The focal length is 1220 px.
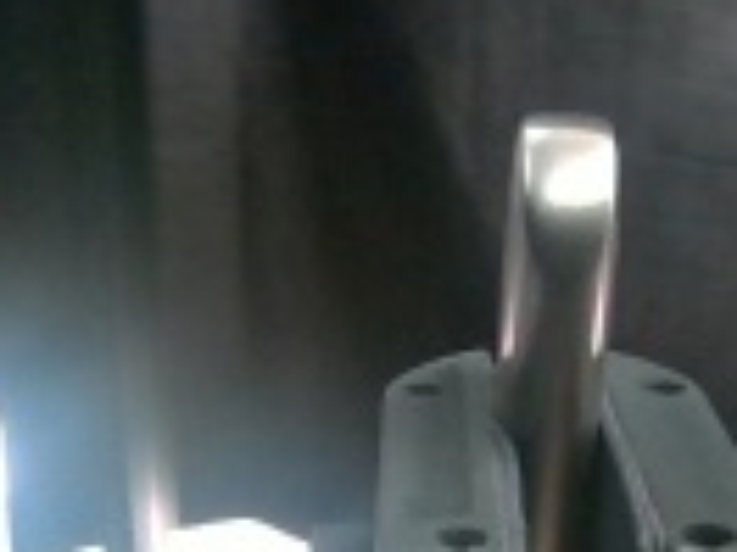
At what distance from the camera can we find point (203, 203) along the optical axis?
163.1 cm

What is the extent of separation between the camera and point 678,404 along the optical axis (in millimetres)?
94

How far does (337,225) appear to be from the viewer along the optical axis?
5.087 ft

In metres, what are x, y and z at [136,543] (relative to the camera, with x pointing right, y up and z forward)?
(-0.315, -0.368, 1.641)

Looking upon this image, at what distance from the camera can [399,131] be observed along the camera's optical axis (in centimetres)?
146.5

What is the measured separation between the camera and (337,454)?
1628mm

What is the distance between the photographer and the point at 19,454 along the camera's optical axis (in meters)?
1.605

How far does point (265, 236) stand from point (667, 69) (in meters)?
0.590

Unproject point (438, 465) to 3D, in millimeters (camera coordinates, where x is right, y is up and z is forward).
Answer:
(5, -14, 88)

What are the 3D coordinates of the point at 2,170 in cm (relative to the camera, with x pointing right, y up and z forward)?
(-43.8, 12.3, 150.3)

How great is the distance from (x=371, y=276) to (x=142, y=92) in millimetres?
358

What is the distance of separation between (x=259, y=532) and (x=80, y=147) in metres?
0.601

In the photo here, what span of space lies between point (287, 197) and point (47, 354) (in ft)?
1.200

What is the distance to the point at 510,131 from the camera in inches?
54.33

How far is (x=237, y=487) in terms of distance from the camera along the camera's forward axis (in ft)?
5.682

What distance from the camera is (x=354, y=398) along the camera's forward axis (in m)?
1.590

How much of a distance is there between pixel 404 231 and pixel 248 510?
0.520m
